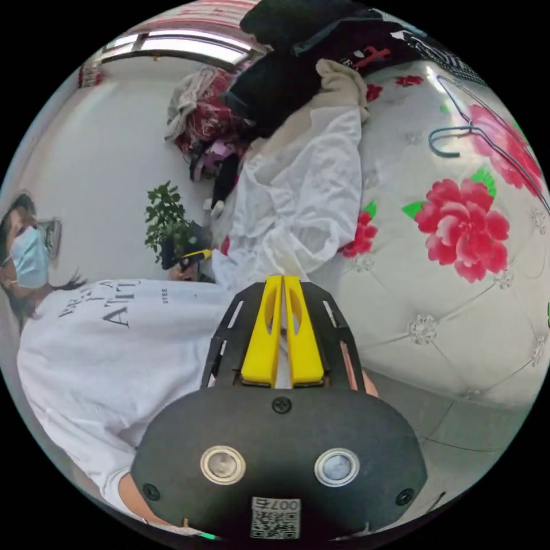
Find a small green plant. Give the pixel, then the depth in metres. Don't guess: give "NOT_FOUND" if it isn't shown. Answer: (165, 217), 0.70 meters
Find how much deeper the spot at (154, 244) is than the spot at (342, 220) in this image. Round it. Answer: about 0.47 meters
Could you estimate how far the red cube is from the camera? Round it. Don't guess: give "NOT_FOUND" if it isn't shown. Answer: NOT_FOUND
